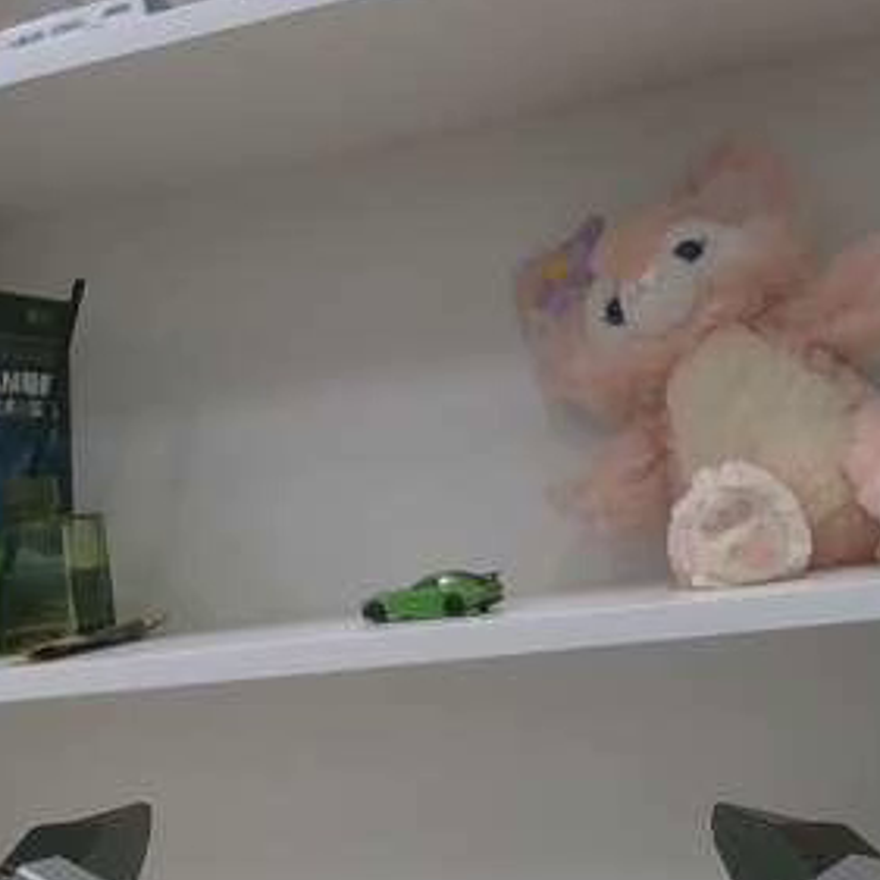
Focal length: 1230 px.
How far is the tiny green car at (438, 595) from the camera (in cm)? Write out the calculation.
Actual size ≈ 7.9 cm
Endpoints: (363, 603), (503, 589)
Size in pixels = sqrt((503 - 363)^2 + (603 - 589)^2) = 141 px
Distance = focal length * actual size / size in pixels = 1230 * 7.9 / 141 = 68.9 cm
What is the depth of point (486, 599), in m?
0.68
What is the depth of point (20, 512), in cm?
82.6
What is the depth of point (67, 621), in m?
0.81
